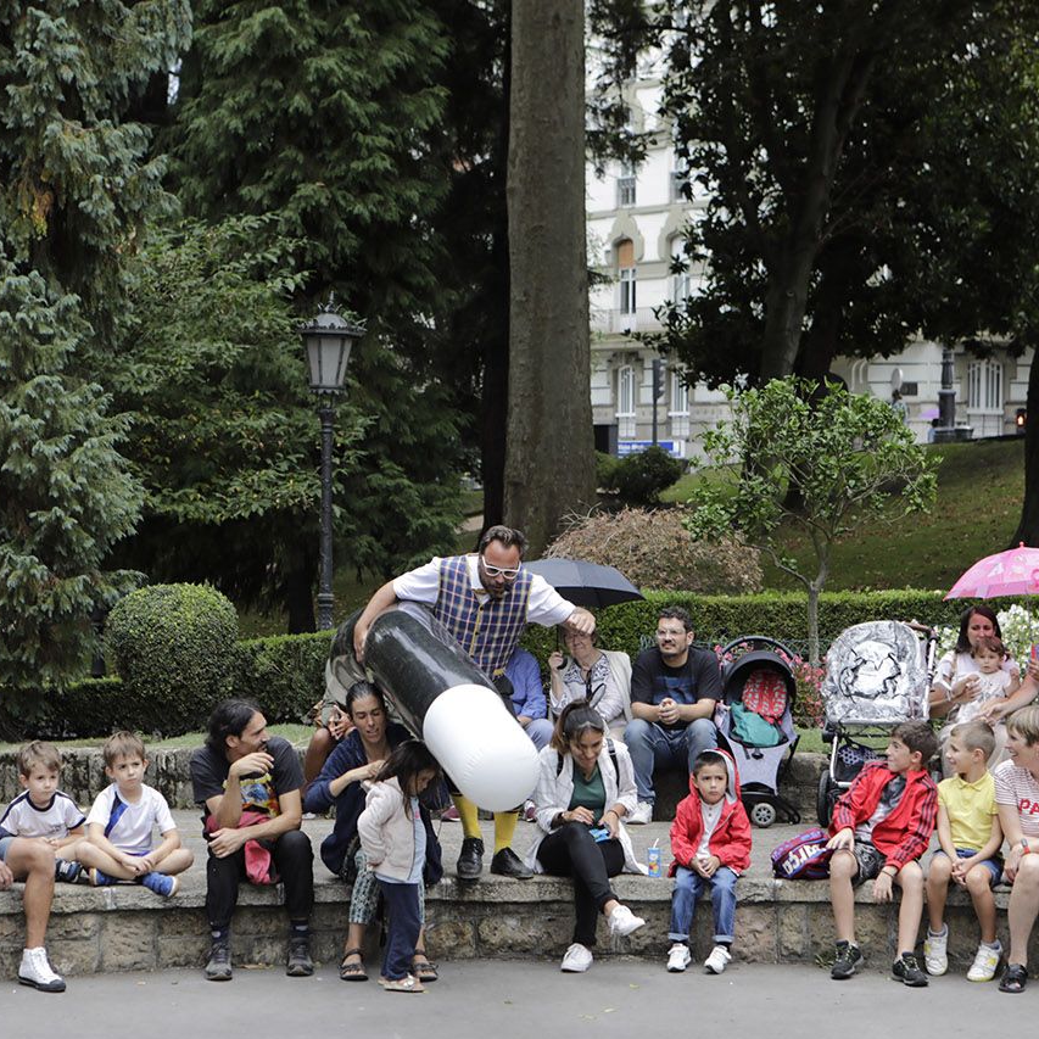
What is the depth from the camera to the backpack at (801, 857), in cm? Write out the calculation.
Edge pixels: (771, 853), (832, 853)
Actual span across the view ≈ 30.4 cm
Apparent span = 832 − 771 = 61 px
Focal length ≈ 1930 px
Distance from the camera = focal length × actual span / apparent span = 1930 × 30.4 / 61 = 961.8 cm
